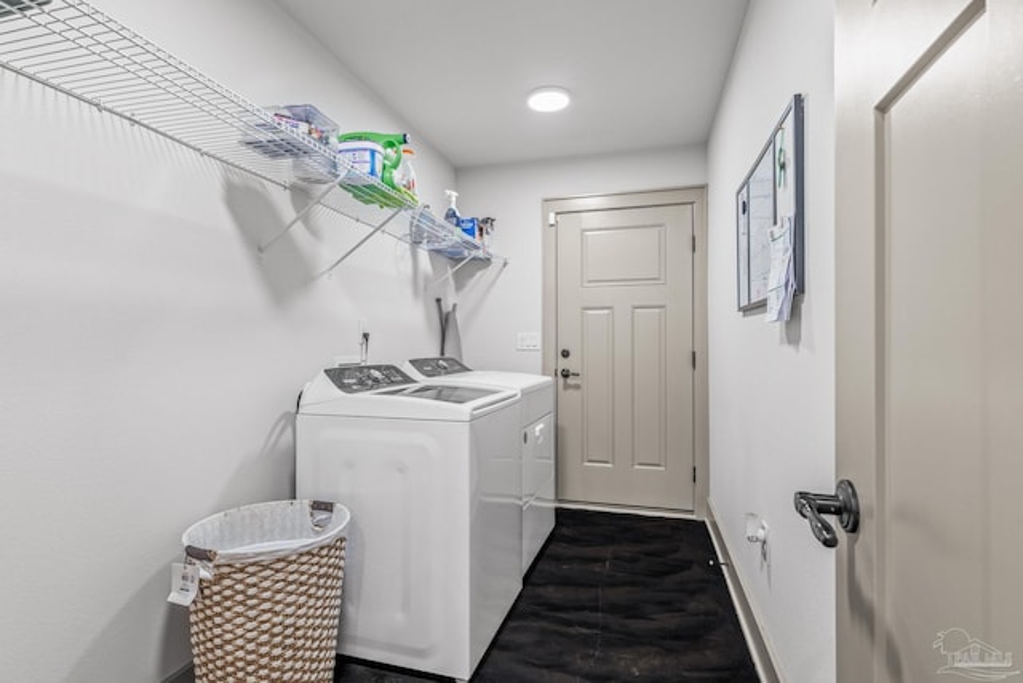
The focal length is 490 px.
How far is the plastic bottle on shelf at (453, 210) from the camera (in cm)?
287.1
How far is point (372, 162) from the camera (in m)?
1.867
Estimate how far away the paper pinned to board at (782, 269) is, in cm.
131.4
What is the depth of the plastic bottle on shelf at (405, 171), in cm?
203.7
